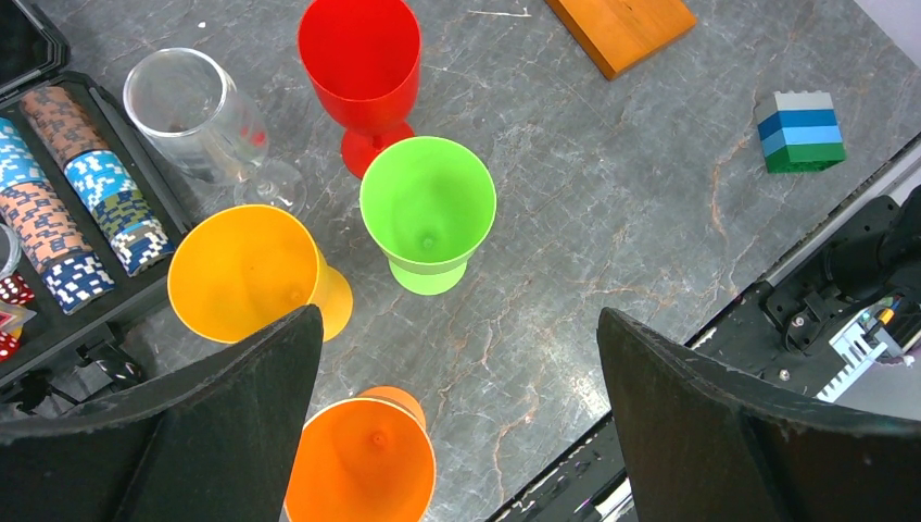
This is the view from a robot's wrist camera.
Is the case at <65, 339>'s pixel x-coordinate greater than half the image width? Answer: no
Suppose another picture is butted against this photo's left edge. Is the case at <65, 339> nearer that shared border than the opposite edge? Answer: yes
